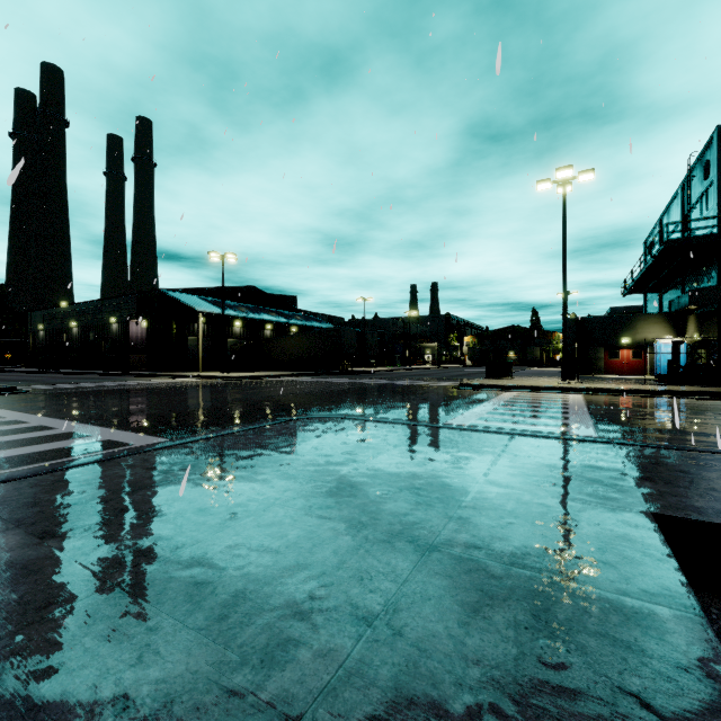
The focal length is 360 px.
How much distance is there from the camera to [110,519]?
2.54m

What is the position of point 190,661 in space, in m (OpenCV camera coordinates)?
(-0.63, 1.12, 1.34)

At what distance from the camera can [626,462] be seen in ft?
13.0

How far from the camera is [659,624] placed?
1.53m

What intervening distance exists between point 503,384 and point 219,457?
583 inches

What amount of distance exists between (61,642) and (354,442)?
3.69 meters

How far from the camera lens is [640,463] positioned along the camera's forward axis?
12.9 ft

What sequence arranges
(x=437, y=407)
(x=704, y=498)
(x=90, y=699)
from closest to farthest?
(x=90, y=699) → (x=704, y=498) → (x=437, y=407)

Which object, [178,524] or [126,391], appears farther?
[126,391]

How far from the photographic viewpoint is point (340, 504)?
2.82 meters

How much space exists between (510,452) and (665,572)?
2.52 m

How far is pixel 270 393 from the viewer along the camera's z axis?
1509 cm

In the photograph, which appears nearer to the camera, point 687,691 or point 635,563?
point 687,691

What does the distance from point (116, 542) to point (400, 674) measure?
1.90 m

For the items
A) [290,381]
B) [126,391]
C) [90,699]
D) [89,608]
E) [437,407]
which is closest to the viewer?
[90,699]

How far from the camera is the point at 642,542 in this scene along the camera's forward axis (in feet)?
7.30

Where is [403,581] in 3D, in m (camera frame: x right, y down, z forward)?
(0.22, 1.12, 1.83)

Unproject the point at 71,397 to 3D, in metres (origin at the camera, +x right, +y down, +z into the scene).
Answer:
(-10.97, 1.39, 13.69)

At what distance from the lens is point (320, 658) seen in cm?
136

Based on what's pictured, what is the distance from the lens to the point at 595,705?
3.85 ft

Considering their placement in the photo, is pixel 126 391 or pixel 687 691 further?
pixel 126 391

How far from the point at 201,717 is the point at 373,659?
593 mm

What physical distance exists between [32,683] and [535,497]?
3095 millimetres
